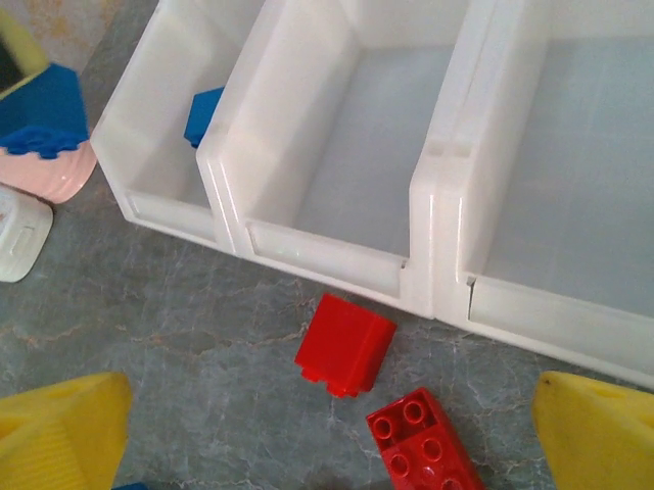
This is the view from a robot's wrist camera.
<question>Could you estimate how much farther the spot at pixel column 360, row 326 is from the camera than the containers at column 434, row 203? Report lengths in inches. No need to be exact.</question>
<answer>The spot at pixel column 360, row 326 sits 2 in further back.</answer>
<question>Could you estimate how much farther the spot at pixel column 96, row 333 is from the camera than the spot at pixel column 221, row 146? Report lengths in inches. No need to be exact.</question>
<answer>The spot at pixel column 96, row 333 sits 5 in further back.</answer>
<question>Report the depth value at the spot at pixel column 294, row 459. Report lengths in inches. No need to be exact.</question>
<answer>The depth is 8 in.</answer>
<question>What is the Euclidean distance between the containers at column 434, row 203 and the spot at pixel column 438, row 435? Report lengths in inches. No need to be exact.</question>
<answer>It's about 4 in.</answer>
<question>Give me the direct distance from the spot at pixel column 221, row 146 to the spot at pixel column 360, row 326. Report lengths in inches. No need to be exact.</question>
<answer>The distance is about 4 in.</answer>
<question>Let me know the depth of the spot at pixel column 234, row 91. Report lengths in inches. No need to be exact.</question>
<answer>Looks like 8 in.</answer>
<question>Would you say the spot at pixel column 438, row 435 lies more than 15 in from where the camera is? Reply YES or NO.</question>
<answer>NO</answer>
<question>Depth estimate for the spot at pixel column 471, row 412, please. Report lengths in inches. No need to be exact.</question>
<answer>It's 7 in away.</answer>
